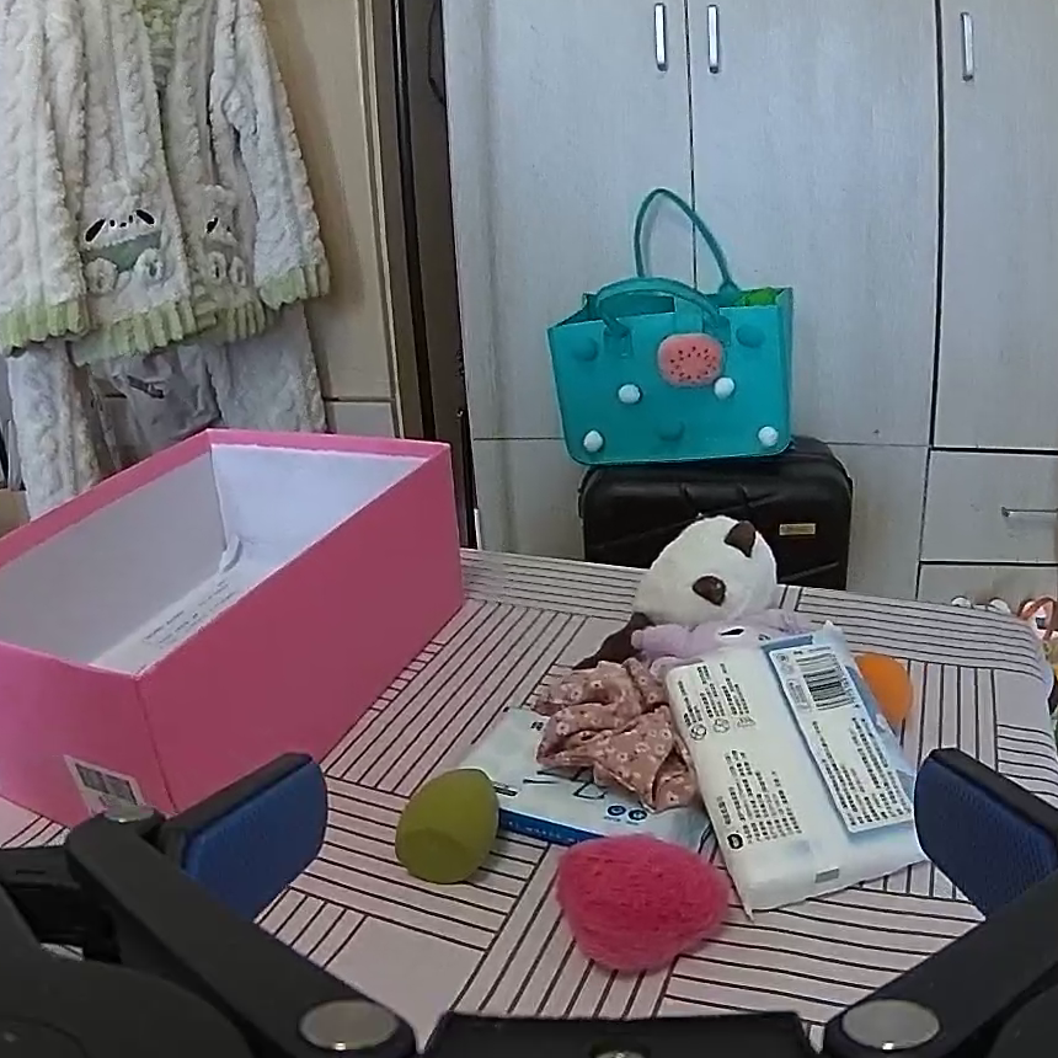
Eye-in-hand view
For the pink box at <272, 597> to end up at the fluffy pink pom-pom, does it shift right or left?
(a) right (b) left
Answer: a
Is the fluffy pink pom-pom too wide for fingers limited to a 5 centimeters opening?
(a) Yes (b) No
Answer: a
Which way does the pink box at <272, 597> have to go in the picture to reach the fluffy pink pom-pom? Up or down?
(a) up (b) down
Answer: b
